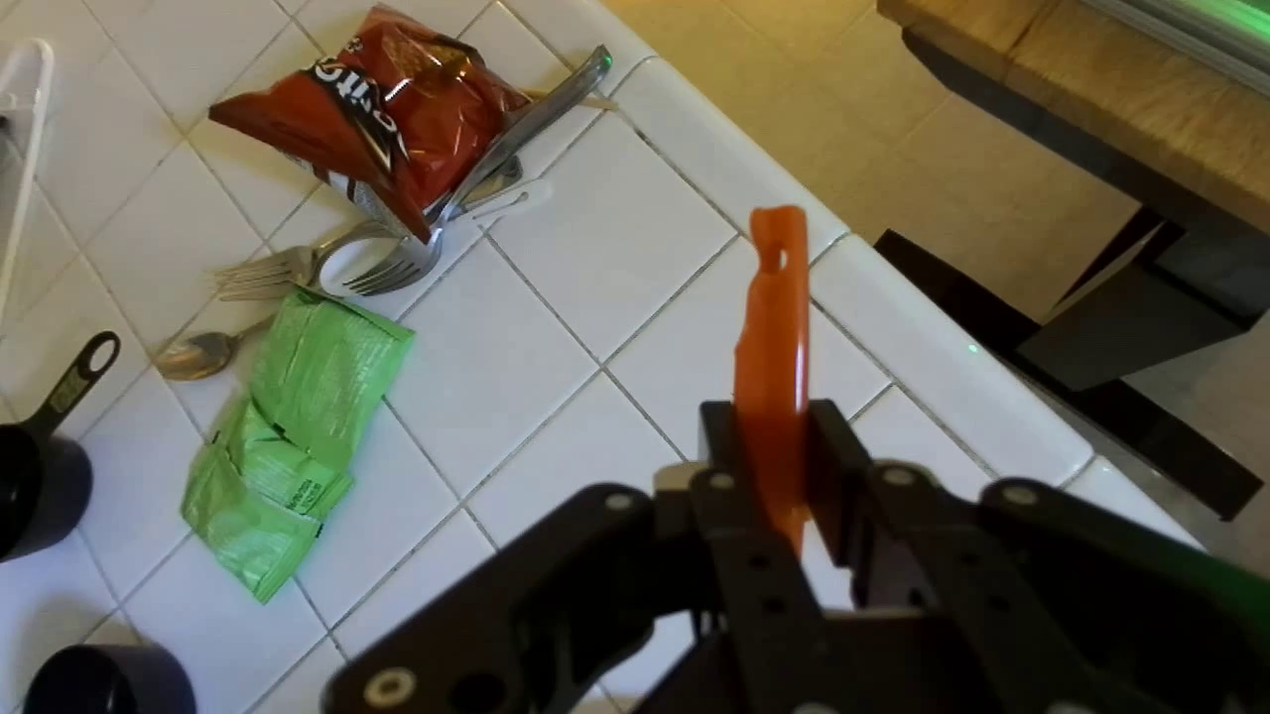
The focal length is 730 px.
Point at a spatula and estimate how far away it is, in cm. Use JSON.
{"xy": [776, 348], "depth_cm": 15.7}
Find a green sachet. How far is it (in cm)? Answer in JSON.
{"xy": [294, 456], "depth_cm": 43.1}
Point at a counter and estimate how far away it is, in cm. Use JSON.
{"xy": [495, 348], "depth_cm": 42.8}
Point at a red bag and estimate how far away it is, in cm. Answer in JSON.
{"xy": [396, 119], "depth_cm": 42.6}
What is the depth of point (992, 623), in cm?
8.5
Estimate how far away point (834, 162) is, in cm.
139.6
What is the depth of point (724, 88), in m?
1.492
